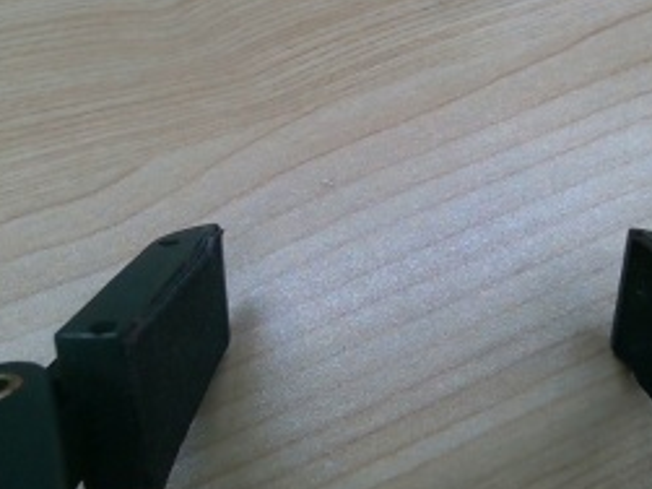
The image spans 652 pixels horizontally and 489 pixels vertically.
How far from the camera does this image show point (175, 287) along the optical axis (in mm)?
84

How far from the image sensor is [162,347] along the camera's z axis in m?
0.08

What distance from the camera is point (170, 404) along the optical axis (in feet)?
0.27

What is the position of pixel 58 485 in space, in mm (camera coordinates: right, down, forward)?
(-25, 22, 55)

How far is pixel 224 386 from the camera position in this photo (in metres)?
0.13

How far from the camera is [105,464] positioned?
0.247 feet

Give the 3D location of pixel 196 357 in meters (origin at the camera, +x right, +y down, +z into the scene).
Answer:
(-0.020, 0.018, 0.092)

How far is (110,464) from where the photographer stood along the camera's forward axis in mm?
75

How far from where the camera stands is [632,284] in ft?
0.35

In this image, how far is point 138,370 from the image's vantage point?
0.07m

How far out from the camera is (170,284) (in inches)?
3.32
